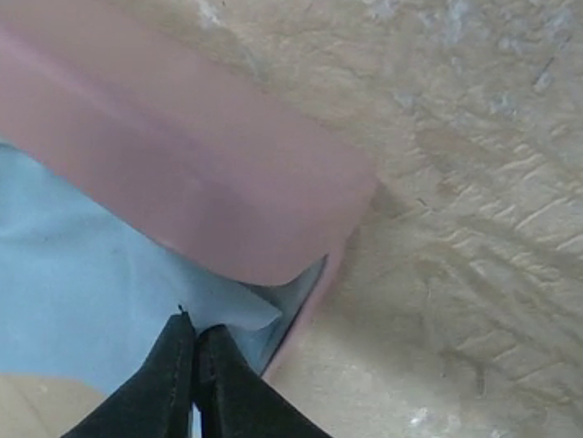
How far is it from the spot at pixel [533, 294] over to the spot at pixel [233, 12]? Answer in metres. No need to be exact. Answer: Approximately 0.10 m
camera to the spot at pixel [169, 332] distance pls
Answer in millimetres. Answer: Approximately 135 mm
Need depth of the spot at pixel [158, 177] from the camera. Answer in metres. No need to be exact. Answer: Approximately 0.08 m
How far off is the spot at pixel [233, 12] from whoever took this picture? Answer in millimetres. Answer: Approximately 163 mm
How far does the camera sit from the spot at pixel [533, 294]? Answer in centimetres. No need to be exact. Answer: Approximately 15 cm
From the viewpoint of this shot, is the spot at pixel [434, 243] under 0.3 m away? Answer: Yes
